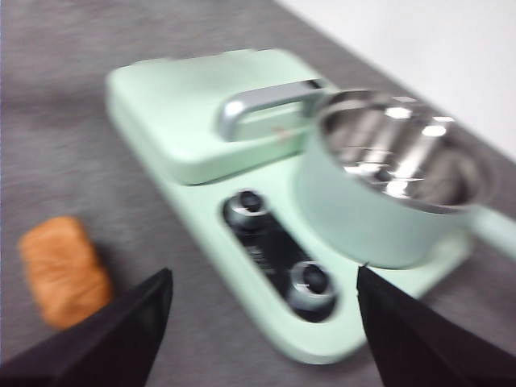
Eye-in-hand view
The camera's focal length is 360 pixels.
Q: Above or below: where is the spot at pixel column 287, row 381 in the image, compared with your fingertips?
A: Below.
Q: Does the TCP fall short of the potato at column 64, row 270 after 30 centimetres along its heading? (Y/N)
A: N.
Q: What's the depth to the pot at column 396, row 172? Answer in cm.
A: 37.1
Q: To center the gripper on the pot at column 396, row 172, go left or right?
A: right
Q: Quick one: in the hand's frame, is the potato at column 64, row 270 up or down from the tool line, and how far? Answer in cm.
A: down: 8.1
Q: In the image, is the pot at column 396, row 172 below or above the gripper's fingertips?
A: Above.
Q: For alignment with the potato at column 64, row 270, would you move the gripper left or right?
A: left
